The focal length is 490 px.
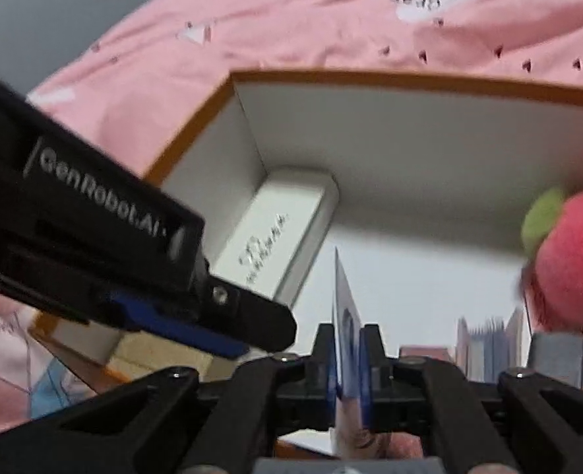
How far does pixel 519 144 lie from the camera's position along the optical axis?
0.269 meters

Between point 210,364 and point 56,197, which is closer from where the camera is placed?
point 56,197

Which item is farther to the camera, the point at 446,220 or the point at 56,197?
the point at 446,220

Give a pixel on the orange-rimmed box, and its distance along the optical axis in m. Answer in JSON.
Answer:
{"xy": [464, 85], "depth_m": 0.259}

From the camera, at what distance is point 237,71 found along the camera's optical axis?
325mm

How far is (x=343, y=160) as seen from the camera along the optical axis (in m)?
0.346

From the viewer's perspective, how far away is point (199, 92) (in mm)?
393

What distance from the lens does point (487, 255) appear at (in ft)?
1.027

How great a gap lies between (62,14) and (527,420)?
1765mm

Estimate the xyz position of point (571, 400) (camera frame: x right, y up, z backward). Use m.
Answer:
(0.049, -0.030, -0.074)

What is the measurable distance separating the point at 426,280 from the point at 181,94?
24.1cm

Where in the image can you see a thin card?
(347,303)

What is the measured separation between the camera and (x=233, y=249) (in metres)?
0.338

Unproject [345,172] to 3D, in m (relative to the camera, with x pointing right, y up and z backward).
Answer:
(0.039, 0.047, -0.355)

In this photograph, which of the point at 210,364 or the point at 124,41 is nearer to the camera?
the point at 210,364

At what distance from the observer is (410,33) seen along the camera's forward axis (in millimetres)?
448

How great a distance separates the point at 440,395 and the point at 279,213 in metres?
0.272

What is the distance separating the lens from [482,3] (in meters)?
0.478

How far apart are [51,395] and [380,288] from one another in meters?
0.225
